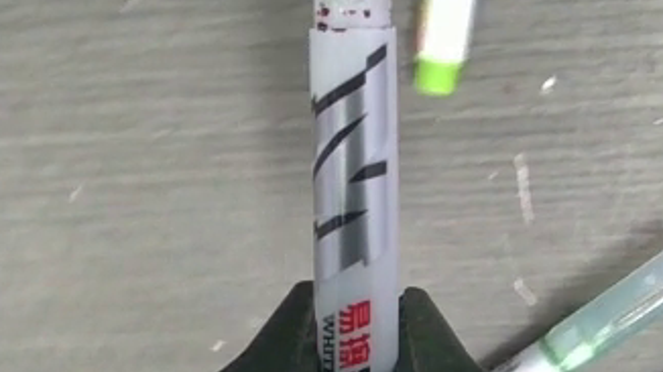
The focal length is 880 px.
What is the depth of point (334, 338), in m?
0.112
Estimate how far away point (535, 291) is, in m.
0.214
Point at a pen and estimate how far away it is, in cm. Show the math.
Position in the image: (350, 41)
Endpoints: (314, 189), (395, 188)
Size in the image = √((395 − 314)² + (189 − 188)²) = 81 px
Physical size ≈ 1.1 cm
Distance from the camera = focal length × physical size / size in the image = 880 × 1.1 / 81 = 12.0 cm
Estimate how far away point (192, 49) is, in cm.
19.7
